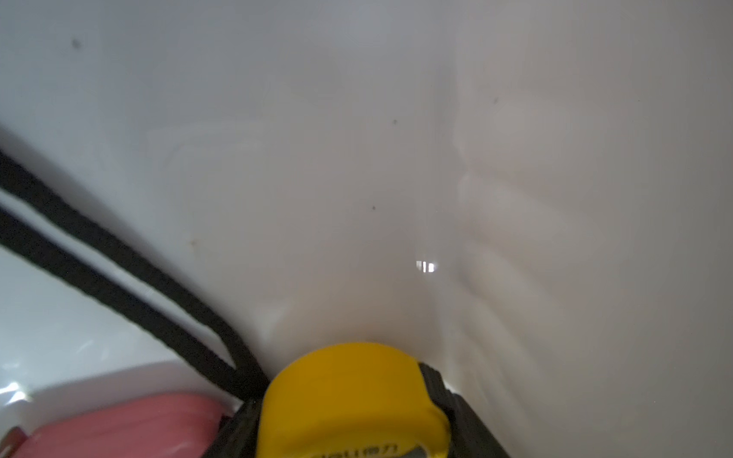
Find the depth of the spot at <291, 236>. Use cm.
Roughly 7.3 cm

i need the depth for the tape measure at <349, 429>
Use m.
Roughly 0.065 m

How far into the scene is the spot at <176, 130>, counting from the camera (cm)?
Roughly 5.9 cm

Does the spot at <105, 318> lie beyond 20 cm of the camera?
No

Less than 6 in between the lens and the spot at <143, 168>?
Yes

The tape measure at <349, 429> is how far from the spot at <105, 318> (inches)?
Roughly 2.8 in

